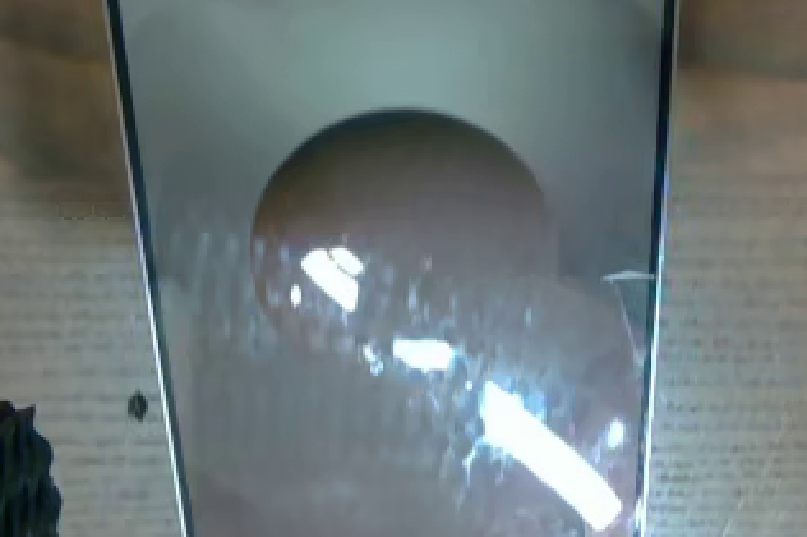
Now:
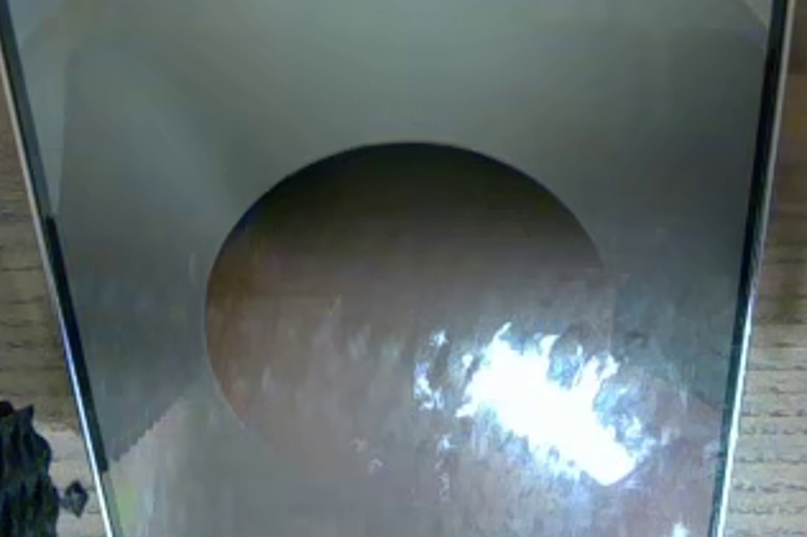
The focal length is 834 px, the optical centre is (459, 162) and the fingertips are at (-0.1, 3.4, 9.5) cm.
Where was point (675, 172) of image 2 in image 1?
[601, 141]
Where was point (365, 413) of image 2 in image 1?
[370, 328]
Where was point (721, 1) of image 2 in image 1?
[628, 13]
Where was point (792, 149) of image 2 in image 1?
[689, 126]
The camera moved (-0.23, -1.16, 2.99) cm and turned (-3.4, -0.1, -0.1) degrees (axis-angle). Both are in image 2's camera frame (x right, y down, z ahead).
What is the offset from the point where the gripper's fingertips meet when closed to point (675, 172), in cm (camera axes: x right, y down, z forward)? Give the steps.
Same point in image 1: (601, 141)
Lens distortion: small
With the camera's turn undone = (601, 141) rotated by (3.4, 0.1, 0.1) degrees = (603, 92)
Parallax in y = 92 - 172 = -80 px
Pixels from centre = 92 - 162 = -70 px
Depth = (focal length * move down - pixels from centre * move ahead) / parallax = (834 * (-1.16) - (-70) * 2.99) / (-80) = (-967.44 - (-209.3)) / (-80) = -758.14 / (-80) = 9.5 cm
Right of the camera = (x - centre x) * depth / focal length = (675 - 459) * 9.5 / 834 = 2.5 cm
Down from the camera = (y - centre y) * depth / focal length = (172 - 162) * 9.5 / 834 = 0.1 cm
From the fingertips = (right, down, depth) - fingertips = (2.5, 0.1, 9.5) - (-0.1, 3.4, 9.5) = (2.6, -3.3, 0.0) cm
Would closing now pinch that exact spot? no
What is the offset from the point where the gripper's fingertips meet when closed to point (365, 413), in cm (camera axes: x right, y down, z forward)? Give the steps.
Same point in image 1: (370, 328)
Lens distortion: small
With the camera's turn undone = (370, 328) rotated by (3.4, 0.1, 0.1) degrees = (372, 277)
Parallax in y = 277 - 413 = -136 px
Pixels from centre = 277 - 162 = 115 px
Depth = (focal length * move down - pixels from centre * move ahead) / parallax = (834 * (-1.16) - 115 * 2.99) / (-136) = (-967.44 - 343.85) / (-136) = -1311.29 / (-136) = 9.6 cm
Right of the camera = (x - centre x) * depth / focal length = (365 - 459) * 9.6 / 834 = -1.1 cm
Down from the camera = (y - centre y) * depth / focal length = (413 - 162) * 9.6 / 834 = 2.9 cm
From the fingertips = (right, down, depth) - fingertips = (-1.1, 2.9, 9.6) - (-0.1, 3.4, 9.5) = (-1.0, -0.5, 0.1) cm
Would closing now pinch that exact spot? yes
